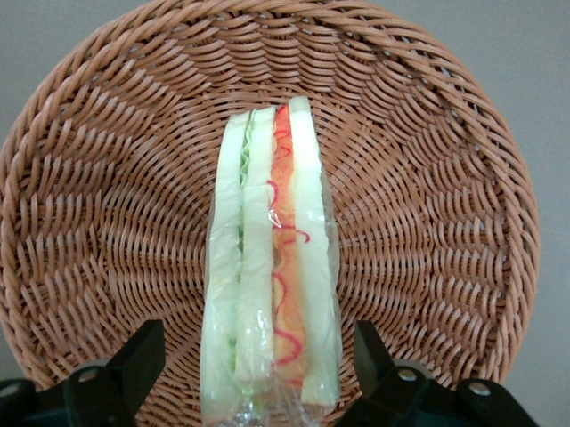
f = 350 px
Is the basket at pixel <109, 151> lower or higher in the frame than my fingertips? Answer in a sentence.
The basket at pixel <109, 151> is higher in the frame.
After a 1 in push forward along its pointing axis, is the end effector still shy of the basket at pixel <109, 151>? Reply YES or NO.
YES
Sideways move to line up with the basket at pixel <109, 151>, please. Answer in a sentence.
Measured left/right from the fingertips, the basket at pixel <109, 151> sits 96 mm left.
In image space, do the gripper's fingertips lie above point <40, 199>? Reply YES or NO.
NO.
